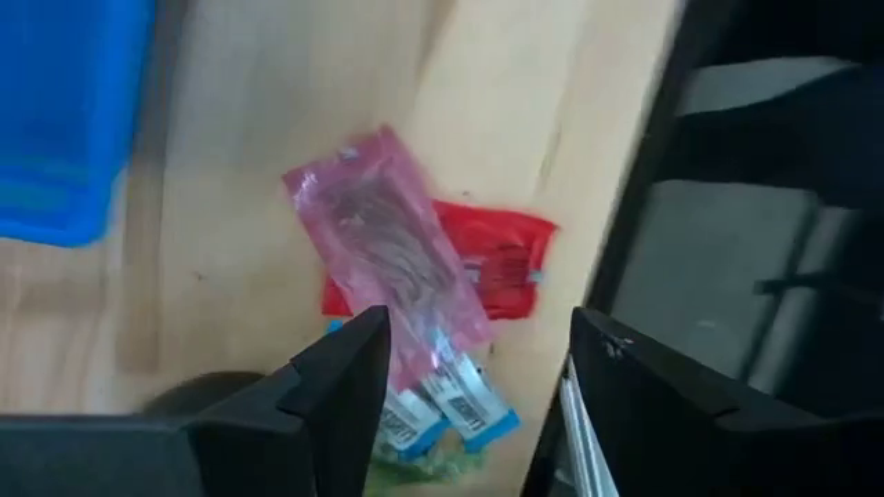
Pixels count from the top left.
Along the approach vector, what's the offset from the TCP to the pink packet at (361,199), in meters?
~0.100m.

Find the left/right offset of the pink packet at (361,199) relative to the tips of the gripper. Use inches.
Left: 1.9in.

